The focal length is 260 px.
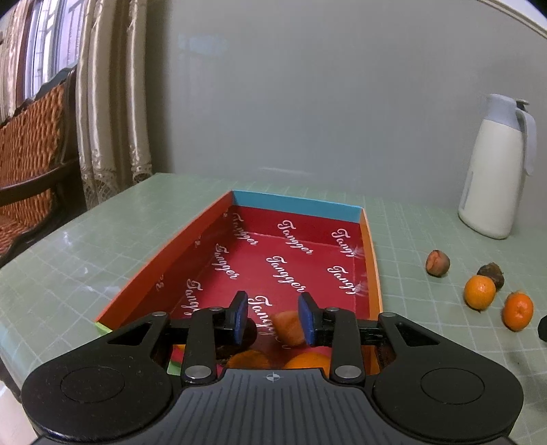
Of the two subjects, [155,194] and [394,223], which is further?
[155,194]

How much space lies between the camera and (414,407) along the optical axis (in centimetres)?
4.2

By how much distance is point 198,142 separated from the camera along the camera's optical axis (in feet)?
1.948

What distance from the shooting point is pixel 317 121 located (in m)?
0.492

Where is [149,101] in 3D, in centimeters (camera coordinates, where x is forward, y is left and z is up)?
(57.8, 34.4, 37.4)

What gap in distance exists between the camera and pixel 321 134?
0.502m

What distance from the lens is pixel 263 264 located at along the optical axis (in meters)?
0.278

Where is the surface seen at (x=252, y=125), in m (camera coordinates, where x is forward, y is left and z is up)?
(0.538, 0.048, 0.249)

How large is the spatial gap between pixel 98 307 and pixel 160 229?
0.161m

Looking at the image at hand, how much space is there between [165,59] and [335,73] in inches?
17.21

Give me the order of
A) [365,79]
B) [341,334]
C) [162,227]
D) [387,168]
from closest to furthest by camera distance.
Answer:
[341,334] < [162,227] < [365,79] < [387,168]

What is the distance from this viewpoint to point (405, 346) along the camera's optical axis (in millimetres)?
68

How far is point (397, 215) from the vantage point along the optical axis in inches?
16.50

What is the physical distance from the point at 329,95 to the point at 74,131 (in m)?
0.705

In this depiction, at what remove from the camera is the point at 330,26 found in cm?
38.5

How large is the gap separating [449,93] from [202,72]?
1.831 feet

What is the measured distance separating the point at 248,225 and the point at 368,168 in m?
0.316

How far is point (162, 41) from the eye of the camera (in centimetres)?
48.5

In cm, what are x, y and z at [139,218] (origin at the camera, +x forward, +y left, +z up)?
(37.0, 21.3, 2.9)

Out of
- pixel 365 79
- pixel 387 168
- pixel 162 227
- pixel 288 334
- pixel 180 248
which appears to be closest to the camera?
pixel 288 334

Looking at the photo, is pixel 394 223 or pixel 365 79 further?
pixel 365 79

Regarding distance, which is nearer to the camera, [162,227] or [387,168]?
[162,227]

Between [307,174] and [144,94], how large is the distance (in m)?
0.461
